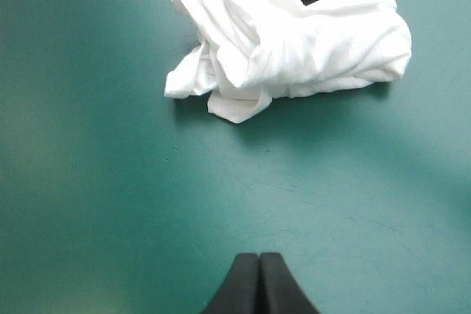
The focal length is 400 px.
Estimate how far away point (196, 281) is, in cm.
35.0
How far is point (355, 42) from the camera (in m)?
0.38
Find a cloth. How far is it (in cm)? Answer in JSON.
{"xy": [264, 50], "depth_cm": 33.3}
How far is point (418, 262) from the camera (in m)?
0.35
